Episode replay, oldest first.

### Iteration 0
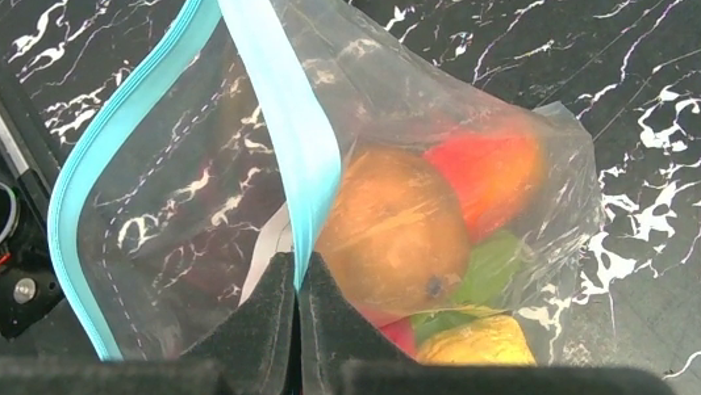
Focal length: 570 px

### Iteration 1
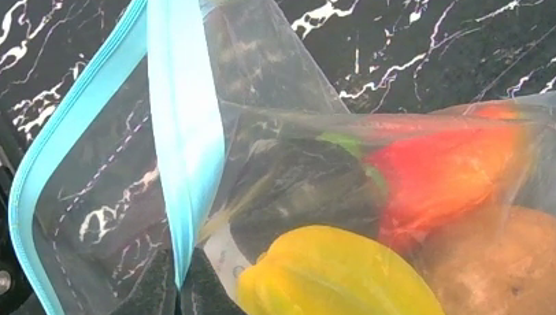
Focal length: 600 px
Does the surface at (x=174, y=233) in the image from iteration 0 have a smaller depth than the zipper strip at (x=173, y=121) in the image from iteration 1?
nope

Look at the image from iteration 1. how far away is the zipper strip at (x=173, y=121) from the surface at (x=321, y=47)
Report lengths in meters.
0.315

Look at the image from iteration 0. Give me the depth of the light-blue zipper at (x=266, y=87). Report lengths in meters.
0.121

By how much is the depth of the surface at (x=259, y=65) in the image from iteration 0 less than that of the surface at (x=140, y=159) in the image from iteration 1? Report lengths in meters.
0.307

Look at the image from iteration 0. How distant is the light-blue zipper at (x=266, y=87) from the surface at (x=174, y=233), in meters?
0.314

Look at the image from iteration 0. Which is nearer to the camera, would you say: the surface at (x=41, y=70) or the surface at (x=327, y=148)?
surface at (x=327, y=148)

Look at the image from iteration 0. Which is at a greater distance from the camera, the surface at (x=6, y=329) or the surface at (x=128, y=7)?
surface at (x=128, y=7)

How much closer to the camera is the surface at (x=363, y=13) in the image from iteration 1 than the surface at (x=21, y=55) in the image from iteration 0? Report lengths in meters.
0.103

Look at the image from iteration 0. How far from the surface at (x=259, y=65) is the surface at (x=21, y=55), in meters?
0.506

